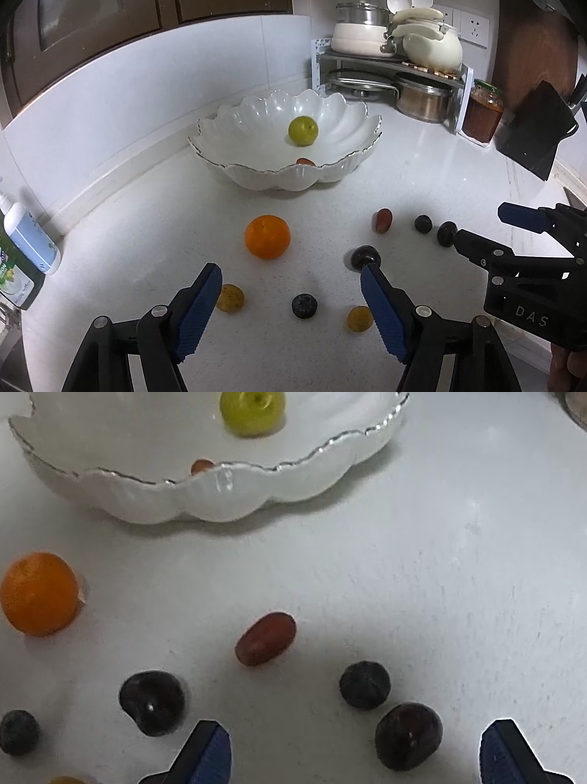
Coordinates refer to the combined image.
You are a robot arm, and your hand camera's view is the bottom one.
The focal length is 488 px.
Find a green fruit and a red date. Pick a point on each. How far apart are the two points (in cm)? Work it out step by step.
Green fruit: pixel (254, 405), depth ≈ 33.6 cm
Red date: pixel (266, 638), depth ≈ 22.0 cm
Gap in the image plane ≈ 16.4 cm
Depth gap = 33.6 - 22.0 = 11.6 cm
Distance = √(gap in the image plane² + depth gap²) = √(16.4² + 11.6²) = 20.1 cm
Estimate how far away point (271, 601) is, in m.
0.253
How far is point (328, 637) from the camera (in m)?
0.239
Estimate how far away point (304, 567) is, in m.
0.270
